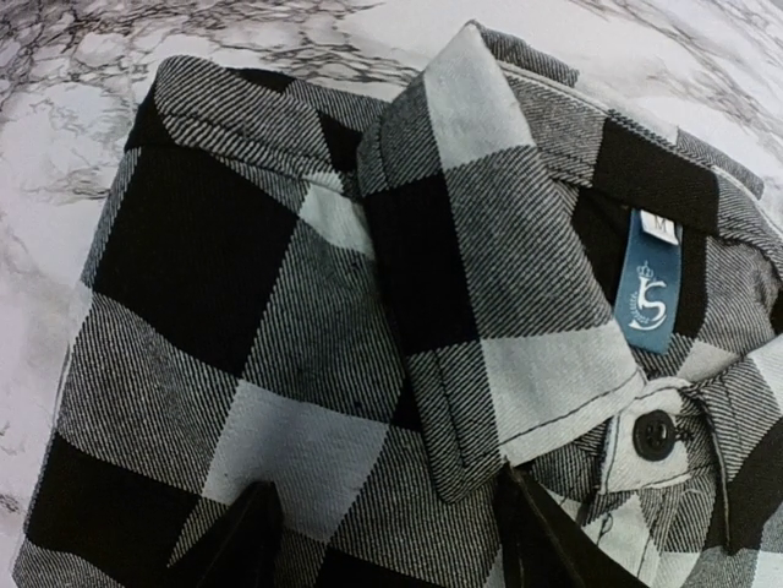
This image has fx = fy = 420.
Q: Were the dark button at <653, 429> dragged directly away from the gripper, would it drift left or right in this view?
A: right
Q: If a hand at the photo's centre reaches for the dark button at <653, 429>, does it go left or right?
A: right
